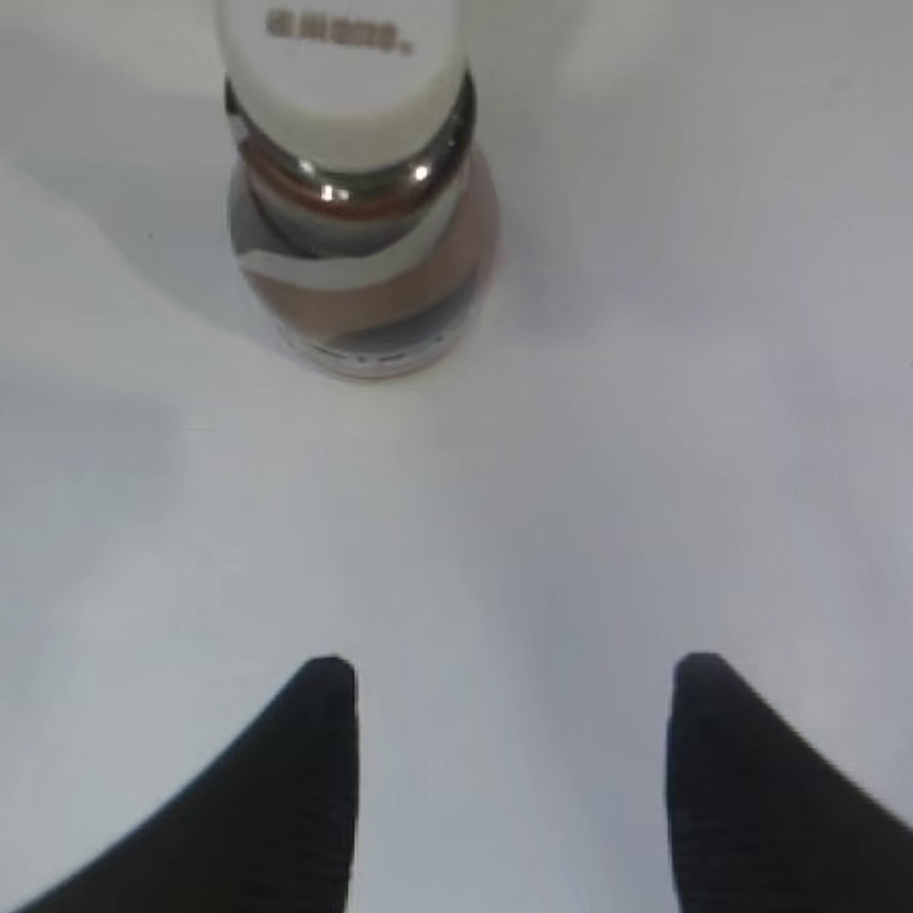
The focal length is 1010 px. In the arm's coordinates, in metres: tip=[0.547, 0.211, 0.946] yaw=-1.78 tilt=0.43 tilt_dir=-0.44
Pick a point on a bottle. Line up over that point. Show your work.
Bottle: pixel (363, 217)
Going straight down, the gripper lands at: (444, 598)
Error right in the image ≈ -0.019 m
Error up in the image ≈ 0.073 m
Image right, in the arm's axes = (cos(yaw), sin(yaw)) = (cos(-1.78), sin(-1.78)) = (-0.208, -0.978)
Image up, in the arm's axes = (-sin(yaw), cos(yaw)) = (0.978, -0.208)
Move = error right * image right + error up * image up = -0.019 * (-0.208, -0.978) + 0.073 * (0.978, -0.208) = (0.075, 0.003) m
Goal = tip + move = (0.547, 0.211) + (0.075, 0.003) = (0.622, 0.214) m
Length of the move = sqrt(0.075^2 + 0.003^2) = 0.075 m
Lined up already (within 0.02 m)? 0.075 >= 0.02, so no
